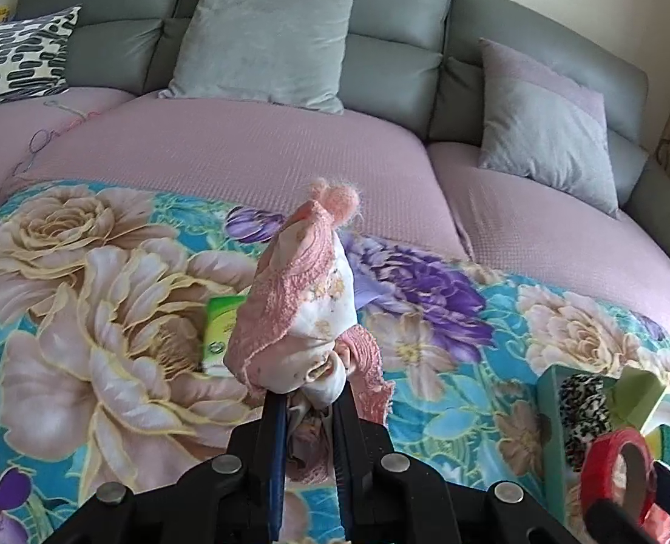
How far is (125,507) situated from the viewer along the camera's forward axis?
0.056 meters

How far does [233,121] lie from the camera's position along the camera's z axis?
60.8 centimetres

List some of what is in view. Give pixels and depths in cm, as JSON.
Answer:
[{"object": "pink-covered grey sofa", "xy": [244, 153], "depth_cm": 52.0}, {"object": "floral blanket", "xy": [62, 341], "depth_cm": 22.4}]

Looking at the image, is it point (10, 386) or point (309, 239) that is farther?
point (10, 386)

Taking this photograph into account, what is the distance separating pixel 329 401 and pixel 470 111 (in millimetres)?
949

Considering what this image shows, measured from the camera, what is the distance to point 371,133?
2.330ft

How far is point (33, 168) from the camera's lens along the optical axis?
44.4cm

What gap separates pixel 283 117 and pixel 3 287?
1.831 feet

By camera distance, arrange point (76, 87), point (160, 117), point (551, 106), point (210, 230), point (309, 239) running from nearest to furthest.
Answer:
point (309, 239) → point (210, 230) → point (160, 117) → point (551, 106) → point (76, 87)

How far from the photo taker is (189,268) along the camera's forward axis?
316 millimetres

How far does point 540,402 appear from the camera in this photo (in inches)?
10.93

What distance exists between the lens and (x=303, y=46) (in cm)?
71.6

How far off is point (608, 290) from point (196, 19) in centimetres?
103.2

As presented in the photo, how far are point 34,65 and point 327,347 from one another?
1.159m

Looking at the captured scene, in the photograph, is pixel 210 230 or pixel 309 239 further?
pixel 210 230

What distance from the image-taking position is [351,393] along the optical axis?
0.108 meters

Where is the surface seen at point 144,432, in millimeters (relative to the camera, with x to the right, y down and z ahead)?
(-121, 102, 200)

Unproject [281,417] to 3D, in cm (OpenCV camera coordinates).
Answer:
(-1.4, 3.9, 9.4)
